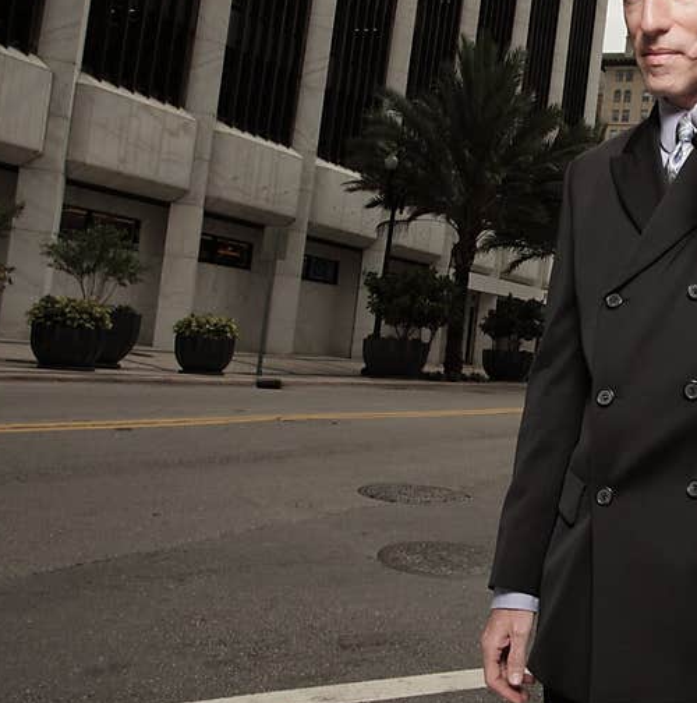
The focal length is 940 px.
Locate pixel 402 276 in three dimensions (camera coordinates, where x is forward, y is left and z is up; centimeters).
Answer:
(2753, -157, 214)

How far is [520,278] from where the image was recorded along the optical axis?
46598 mm

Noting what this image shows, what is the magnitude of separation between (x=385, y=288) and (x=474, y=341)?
794 inches

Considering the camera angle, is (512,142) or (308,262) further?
(308,262)

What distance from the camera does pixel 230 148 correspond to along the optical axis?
3015 centimetres

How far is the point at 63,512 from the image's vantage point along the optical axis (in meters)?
6.67

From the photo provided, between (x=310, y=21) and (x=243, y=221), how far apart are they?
7.17 m

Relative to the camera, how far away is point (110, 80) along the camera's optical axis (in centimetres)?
2774

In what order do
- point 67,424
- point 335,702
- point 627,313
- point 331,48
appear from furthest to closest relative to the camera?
point 331,48
point 67,424
point 335,702
point 627,313

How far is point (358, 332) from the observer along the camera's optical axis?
122 feet

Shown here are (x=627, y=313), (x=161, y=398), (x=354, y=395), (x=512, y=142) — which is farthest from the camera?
(x=512, y=142)

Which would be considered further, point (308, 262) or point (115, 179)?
point (308, 262)

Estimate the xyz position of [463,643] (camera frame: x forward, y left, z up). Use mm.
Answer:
(4548, -569, -1446)

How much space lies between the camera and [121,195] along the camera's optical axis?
2902cm

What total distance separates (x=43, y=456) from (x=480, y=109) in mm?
21095

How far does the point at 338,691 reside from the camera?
3810mm

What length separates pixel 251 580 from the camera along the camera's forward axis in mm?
5376

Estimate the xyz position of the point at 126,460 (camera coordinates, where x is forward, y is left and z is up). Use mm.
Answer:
(8750, 2046, -1017)

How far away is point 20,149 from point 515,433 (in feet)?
53.1

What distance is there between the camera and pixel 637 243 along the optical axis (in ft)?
4.72

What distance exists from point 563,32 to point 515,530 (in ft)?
163

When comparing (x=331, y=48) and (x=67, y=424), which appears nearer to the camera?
(x=67, y=424)

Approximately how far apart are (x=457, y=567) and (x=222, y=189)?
83.0 ft
